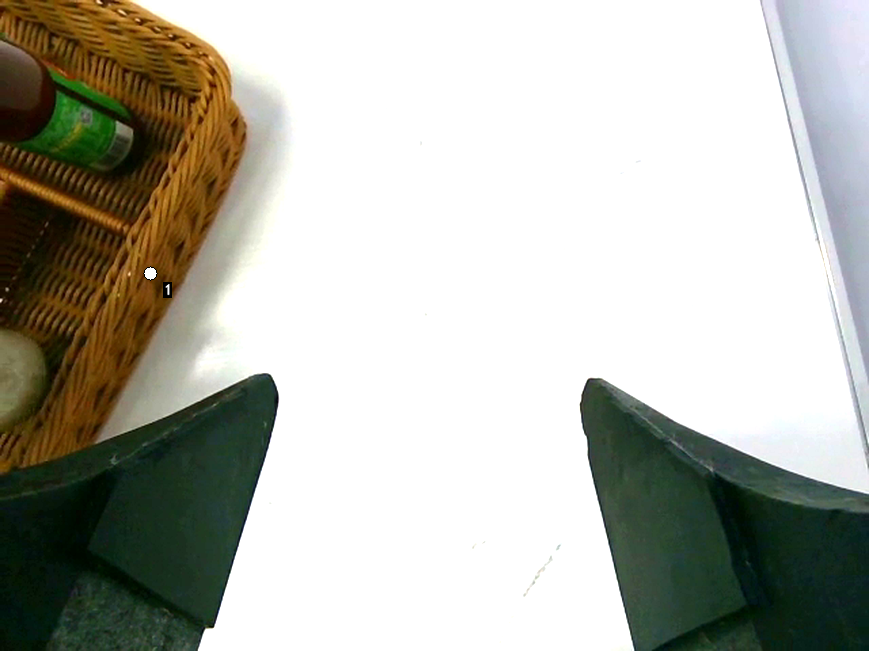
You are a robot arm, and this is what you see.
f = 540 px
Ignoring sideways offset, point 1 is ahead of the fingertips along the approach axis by 0.152 metres.
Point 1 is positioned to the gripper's left.
